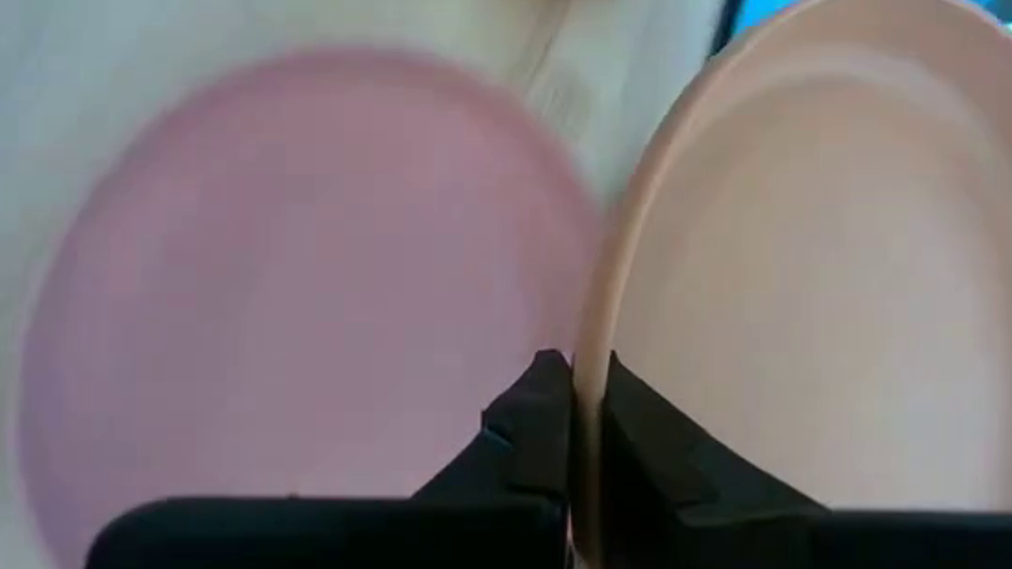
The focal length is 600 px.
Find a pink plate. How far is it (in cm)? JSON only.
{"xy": [288, 290], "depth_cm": 18.7}
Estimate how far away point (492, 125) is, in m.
0.24
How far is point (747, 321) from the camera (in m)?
0.13
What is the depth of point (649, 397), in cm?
8.4
